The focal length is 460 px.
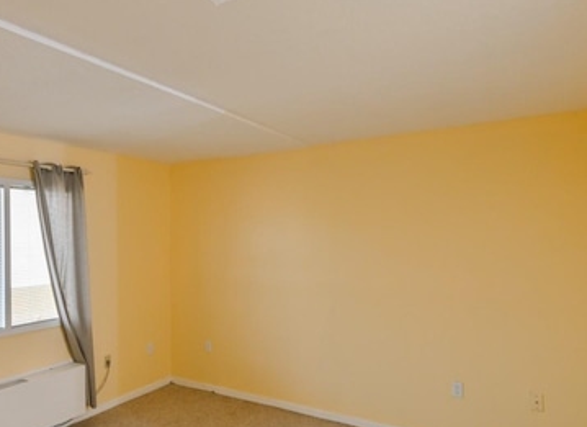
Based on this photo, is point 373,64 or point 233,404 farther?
point 233,404

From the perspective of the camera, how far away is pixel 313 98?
8.77 feet

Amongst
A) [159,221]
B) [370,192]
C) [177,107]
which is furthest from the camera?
[159,221]

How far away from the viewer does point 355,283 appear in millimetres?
3799

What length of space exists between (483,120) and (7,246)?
3468 millimetres

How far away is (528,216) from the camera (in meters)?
3.29

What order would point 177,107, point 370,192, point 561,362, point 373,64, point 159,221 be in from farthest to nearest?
point 159,221, point 370,192, point 561,362, point 177,107, point 373,64

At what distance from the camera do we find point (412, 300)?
11.8 ft

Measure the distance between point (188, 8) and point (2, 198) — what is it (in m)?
2.44

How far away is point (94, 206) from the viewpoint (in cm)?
379

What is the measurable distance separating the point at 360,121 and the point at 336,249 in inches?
43.8

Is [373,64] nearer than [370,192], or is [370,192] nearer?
[373,64]

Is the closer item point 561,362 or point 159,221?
point 561,362

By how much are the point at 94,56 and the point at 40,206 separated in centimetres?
180

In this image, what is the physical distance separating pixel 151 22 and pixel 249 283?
9.71 feet

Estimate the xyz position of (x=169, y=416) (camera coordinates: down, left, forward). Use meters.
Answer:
(1.73, 1.06, 3.70)

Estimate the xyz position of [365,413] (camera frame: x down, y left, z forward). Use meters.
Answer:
(1.60, -0.55, 3.71)

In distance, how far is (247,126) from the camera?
3.24m

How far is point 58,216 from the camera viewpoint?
3.34 metres

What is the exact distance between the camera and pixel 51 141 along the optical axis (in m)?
3.40

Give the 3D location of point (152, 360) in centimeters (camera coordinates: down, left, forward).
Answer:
(148, 142, 438)

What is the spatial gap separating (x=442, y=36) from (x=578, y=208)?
6.04 feet

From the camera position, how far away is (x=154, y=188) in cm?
452
